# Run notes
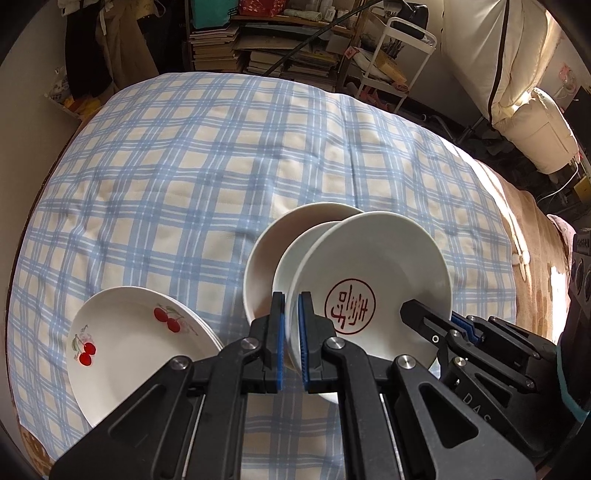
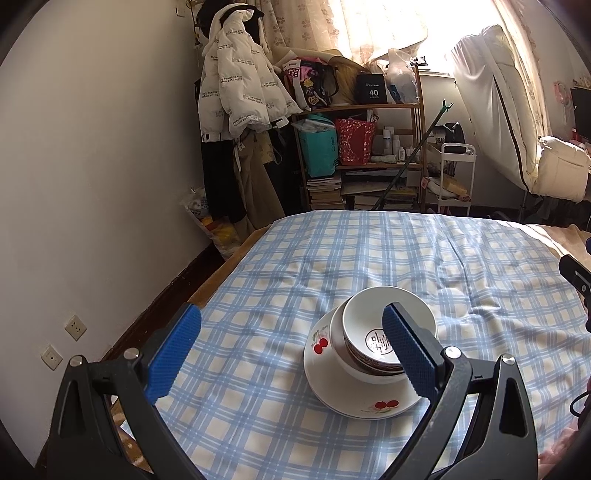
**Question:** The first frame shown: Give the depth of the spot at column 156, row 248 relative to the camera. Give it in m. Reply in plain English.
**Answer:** It's 0.198 m away.

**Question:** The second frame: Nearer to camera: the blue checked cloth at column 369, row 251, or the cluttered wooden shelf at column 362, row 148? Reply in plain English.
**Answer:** The blue checked cloth, I think.

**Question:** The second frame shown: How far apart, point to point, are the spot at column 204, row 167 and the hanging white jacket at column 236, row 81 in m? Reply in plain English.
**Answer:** That's roughly 0.491 m.

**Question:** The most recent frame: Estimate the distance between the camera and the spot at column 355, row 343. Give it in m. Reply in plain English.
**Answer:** 0.224 m or so.

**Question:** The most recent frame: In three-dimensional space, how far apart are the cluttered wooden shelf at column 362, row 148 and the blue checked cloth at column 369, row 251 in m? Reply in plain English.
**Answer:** About 0.787 m, straight-line.

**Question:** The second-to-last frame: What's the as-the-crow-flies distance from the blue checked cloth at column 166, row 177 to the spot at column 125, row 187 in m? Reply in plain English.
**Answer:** Approximately 0.057 m.

